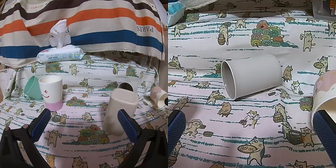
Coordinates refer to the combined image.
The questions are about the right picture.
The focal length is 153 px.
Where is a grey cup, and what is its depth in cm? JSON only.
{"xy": [251, 76], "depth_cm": 28.5}
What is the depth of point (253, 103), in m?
0.295
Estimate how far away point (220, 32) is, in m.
0.353
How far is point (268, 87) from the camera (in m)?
0.320
